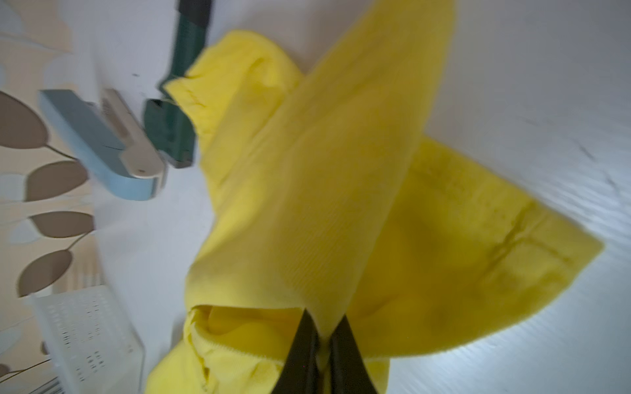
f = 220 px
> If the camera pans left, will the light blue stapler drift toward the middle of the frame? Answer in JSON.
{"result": "yes"}
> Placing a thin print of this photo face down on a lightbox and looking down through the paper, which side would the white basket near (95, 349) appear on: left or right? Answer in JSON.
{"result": "right"}
